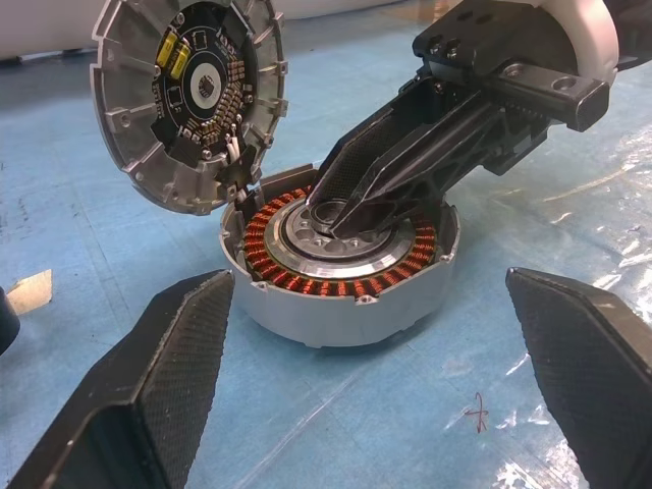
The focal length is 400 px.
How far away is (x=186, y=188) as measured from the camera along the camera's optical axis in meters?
0.147

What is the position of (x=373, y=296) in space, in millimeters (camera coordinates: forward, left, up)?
(138, -16, -17)

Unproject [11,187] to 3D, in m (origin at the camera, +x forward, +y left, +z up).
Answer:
(0.263, 0.210, 0.040)

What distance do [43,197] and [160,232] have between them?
0.101 meters

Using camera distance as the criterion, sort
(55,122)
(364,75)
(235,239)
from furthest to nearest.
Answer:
(364,75) → (55,122) → (235,239)

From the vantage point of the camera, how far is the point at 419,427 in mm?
129

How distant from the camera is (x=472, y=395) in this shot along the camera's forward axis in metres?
0.137

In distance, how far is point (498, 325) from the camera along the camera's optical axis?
16.1cm

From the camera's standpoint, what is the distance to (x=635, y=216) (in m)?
0.218

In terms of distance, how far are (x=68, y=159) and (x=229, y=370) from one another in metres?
0.240

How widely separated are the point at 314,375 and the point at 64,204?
0.197m

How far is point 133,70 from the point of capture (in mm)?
116

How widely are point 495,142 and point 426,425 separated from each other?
0.342ft

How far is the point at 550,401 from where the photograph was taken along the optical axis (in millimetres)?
88

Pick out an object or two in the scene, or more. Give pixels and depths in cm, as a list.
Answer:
- lid [187, 97]: 13.8 cm

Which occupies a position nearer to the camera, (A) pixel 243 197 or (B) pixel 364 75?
(A) pixel 243 197

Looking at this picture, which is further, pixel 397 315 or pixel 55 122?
pixel 55 122

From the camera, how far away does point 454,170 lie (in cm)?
15.0
